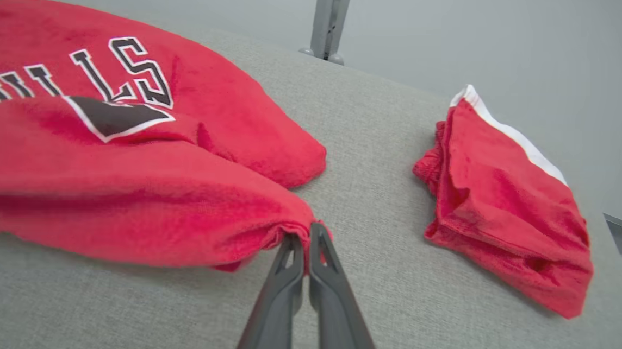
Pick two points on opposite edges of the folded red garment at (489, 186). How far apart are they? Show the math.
Actual size: about 14.9 cm
Edge pixels: (427, 150), (589, 243)
Size in the image = sqrt((589 - 427)^2 + (243 - 150)^2) = 187 px
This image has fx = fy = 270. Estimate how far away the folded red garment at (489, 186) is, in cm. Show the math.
Distance from the camera = focal length * actual size / size in the image = 270 * 14.9 / 187 = 21.5 cm
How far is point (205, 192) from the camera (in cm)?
12.6
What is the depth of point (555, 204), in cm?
20.6
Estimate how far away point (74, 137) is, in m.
0.14
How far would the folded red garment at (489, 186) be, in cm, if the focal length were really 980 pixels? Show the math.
Distance from the camera = focal length * actual size / size in the image = 980 * 14.9 / 187 = 78.1 cm
